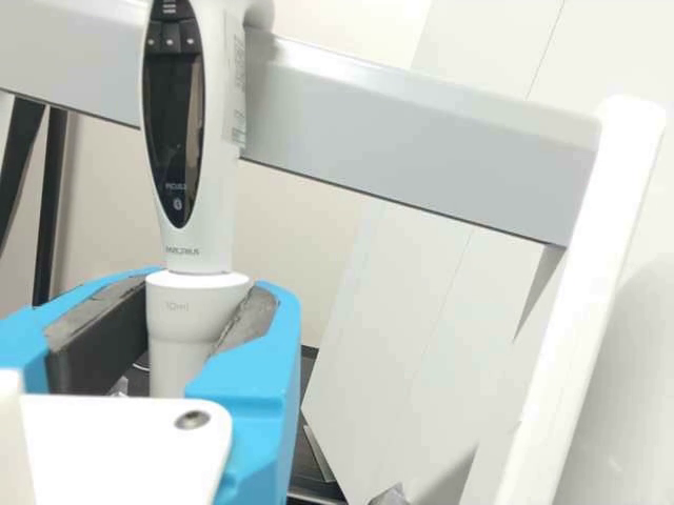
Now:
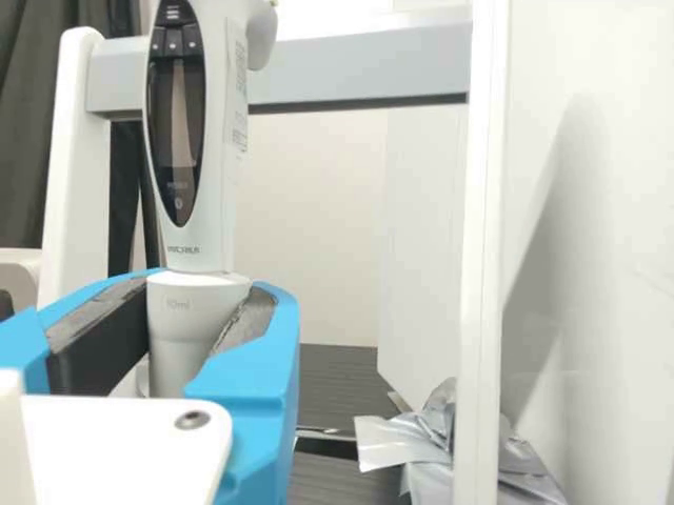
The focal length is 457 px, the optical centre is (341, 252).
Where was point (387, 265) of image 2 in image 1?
[346, 301]
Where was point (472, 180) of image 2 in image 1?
[548, 371]
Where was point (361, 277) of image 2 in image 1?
[298, 259]
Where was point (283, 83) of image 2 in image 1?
[312, 144]
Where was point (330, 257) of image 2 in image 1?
[269, 231]
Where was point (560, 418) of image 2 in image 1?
out of view
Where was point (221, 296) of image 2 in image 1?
moved
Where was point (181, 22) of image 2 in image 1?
moved
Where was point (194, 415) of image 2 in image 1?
on the gripper
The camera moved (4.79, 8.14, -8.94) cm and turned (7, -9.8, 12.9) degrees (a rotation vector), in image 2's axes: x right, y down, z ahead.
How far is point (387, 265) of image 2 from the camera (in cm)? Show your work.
Match in image 1: (346, 301)
Lens distortion: small
With the camera's turn undone = (346, 301) rotated by (-7, 9.8, -12.9) degrees = (443, 348)
Shift in y = 348 - 265 = 83 px
Pixels from centre = 348 - 252 = 96 px
Depth = (focal length * move down - pixels from centre * move ahead) / shift = (457 * 8.14 - 96 * (-8.94)) / 83 = (3719.98 - (-858.24)) / 83 = 4578.22 / 83 = 55.2 cm
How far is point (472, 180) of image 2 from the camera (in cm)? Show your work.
Match in image 1: (548, 371)
Lens distortion: small
With the camera's turn undone = (548, 371) rotated by (-7, 9.8, -12.9) degrees = (693, 382)
Shift in x = 693 - 472 = 221 px
Pixels from centre = 693 - 341 = 352 px
Depth = (focal length * move right - pixels from centre * move ahead) / shift = (457 * 4.79 - 352 * (-8.94)) / 221 = (2189.03 - (-3146.88)) / 221 = 5335.91 / 221 = 24.1 cm
